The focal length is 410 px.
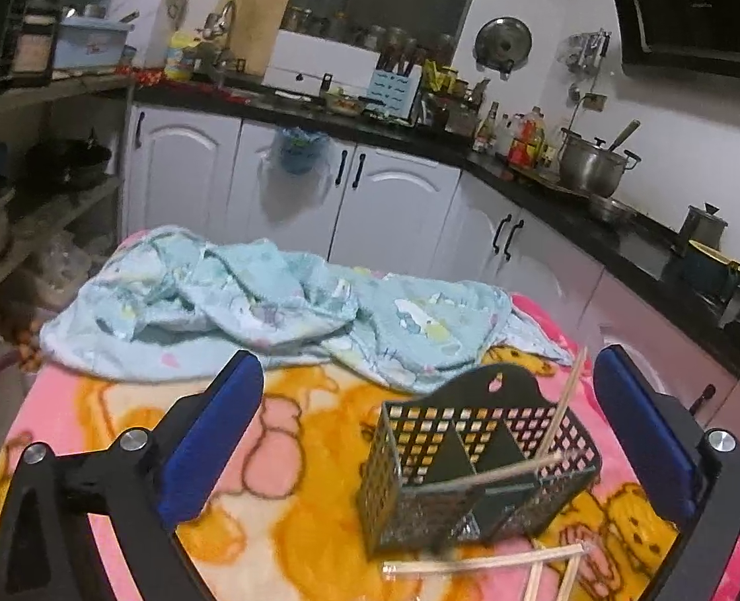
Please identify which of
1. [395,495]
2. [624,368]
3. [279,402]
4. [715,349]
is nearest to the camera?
[624,368]

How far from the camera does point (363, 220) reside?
4.888ft

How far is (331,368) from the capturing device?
1.622ft

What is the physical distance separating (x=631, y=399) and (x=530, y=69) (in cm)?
218.4

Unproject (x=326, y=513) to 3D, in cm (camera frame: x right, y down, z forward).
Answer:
(-4.3, 18.7, 32.1)

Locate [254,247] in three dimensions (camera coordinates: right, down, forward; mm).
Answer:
(-176, -75, 594)

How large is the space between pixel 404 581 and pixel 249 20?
6.418ft

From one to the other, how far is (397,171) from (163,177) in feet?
2.82

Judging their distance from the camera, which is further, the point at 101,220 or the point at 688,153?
the point at 101,220

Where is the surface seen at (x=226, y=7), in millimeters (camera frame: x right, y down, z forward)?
(-599, -1082, 1194)

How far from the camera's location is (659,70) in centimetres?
107.2

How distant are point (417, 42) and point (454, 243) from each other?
107.9 centimetres

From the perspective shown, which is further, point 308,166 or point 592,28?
point 592,28

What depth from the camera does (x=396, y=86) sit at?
5.666 feet

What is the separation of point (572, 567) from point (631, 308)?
21.65 inches

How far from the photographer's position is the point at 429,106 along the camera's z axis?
173.1 centimetres

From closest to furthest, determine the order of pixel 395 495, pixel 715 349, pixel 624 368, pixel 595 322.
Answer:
pixel 624 368
pixel 395 495
pixel 715 349
pixel 595 322

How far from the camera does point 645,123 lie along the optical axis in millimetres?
1177

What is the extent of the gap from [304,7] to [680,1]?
1.65 m

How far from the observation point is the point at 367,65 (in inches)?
65.84

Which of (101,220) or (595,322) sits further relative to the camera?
(101,220)

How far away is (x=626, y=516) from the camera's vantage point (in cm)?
35.1

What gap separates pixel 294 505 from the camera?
32.1 centimetres
